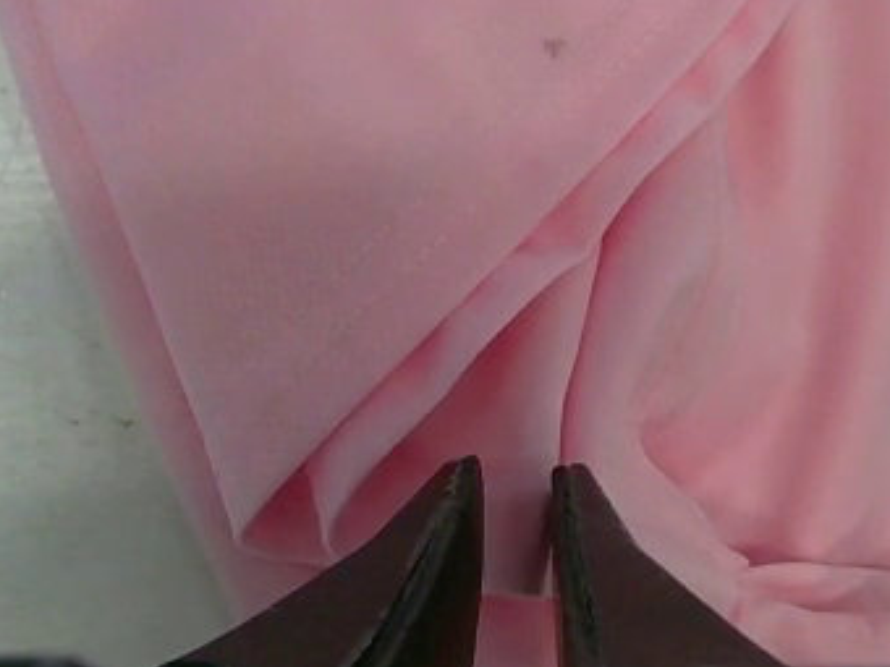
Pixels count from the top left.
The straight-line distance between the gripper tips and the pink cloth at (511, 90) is 7.9 cm.
